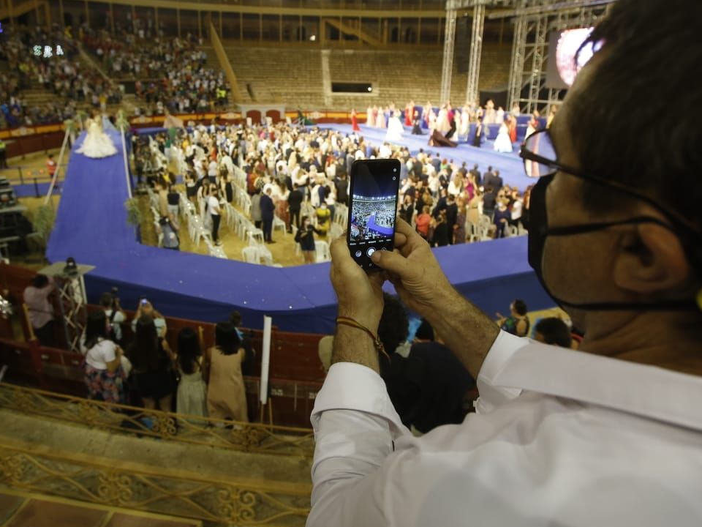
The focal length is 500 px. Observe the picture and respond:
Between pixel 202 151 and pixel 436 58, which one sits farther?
pixel 436 58

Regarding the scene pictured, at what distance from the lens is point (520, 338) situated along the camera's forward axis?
1313mm

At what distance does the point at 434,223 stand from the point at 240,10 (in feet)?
107

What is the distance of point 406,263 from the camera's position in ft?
4.34

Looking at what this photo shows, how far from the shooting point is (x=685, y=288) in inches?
25.8

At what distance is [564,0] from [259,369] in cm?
2010

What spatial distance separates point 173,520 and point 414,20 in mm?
41176

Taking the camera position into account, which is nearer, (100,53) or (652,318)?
(652,318)

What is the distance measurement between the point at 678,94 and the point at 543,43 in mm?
24827

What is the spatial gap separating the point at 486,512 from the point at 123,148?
16249mm

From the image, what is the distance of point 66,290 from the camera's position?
5978mm

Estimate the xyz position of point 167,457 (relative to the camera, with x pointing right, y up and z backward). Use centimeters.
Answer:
(-144, -150, -390)

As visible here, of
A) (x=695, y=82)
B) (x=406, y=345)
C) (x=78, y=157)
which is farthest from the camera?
(x=78, y=157)

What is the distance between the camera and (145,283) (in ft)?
20.6

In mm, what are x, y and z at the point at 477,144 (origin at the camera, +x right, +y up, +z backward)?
(4828, 4575, -18912)

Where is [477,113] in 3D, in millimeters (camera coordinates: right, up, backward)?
(5224, 6254, -20498)

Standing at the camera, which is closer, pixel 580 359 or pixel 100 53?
pixel 580 359

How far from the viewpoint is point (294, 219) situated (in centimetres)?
1140

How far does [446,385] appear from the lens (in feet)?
9.79

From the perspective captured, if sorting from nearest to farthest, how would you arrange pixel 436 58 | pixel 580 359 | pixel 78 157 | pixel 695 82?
pixel 695 82 → pixel 580 359 → pixel 78 157 → pixel 436 58

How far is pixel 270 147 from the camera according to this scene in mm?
15366

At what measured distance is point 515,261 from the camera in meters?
7.17

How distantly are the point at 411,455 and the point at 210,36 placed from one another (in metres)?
39.5
